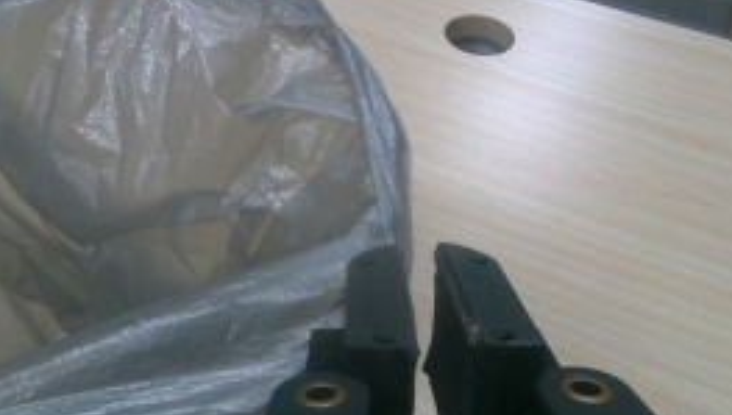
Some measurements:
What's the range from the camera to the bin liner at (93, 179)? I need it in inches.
That's 7.2 in.
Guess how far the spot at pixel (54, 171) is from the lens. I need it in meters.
The depth is 0.182 m.
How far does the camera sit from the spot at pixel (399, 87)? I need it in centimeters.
39.8 cm or so.
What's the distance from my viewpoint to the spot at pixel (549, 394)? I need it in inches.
The camera is 2.7 in from the spot at pixel (549, 394).
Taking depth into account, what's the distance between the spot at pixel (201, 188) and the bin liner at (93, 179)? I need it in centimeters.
My estimate is 3.3 cm.
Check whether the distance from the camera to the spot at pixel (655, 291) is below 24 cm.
no
